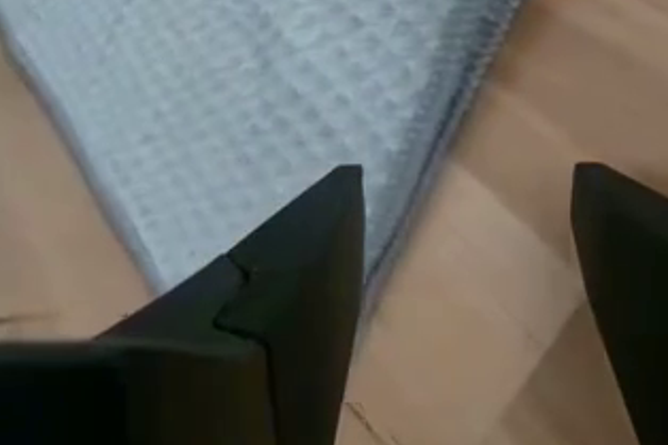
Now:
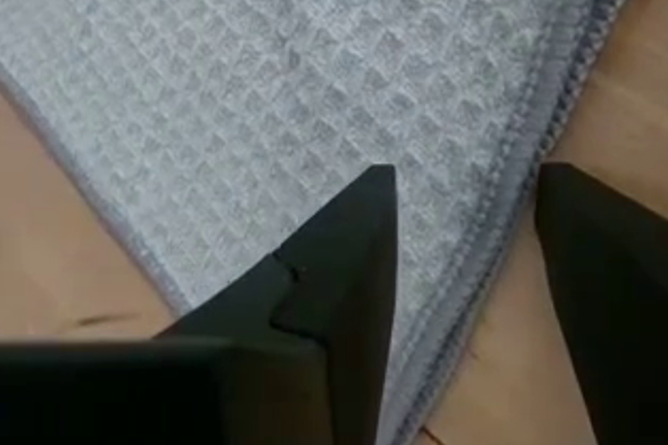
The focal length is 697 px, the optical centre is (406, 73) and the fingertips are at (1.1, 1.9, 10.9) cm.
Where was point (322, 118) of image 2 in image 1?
[281, 112]
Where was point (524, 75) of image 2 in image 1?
[428, 77]
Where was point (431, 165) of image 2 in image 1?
[359, 152]
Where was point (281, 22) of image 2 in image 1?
[261, 35]
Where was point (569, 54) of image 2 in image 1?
[458, 59]
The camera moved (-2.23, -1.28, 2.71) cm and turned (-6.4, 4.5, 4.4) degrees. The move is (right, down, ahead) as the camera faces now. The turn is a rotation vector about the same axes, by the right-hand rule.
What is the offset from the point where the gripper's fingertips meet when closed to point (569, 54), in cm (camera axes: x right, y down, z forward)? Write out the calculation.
Match in image 1: (458, 59)
Lens distortion: small
Corrected for the turn = (458, 59) rotated by (6.4, -4.5, -4.4) degrees = (399, -21)
Disparity in x = 399 - 569 = -170 px
Pixels from centre = 399 - 406 = -7 px
Depth = (focal length · move right - pixels from centre · move ahead) / disparity = (697 · (-2.23) - (-7) · 2.71) / (-170) = (-1554.31 - (-18.97)) / (-170) = -1535.34 / (-170) = 9.0 cm
Right of the camera = (x - centre x) · depth / focal length = (569 - 406) · 9.0 / 697 = 2.1 cm
Down from the camera = (y - centre y) · depth / focal length = (54 - 73) · 9.0 / 697 = -0.2 cm
Offset = (right, down, depth) - fingertips = (2.1, -0.2, 9.0) - (1.1, 1.9, 10.9) = (1.0, -2.1, -1.9) cm
Between the fingers? no
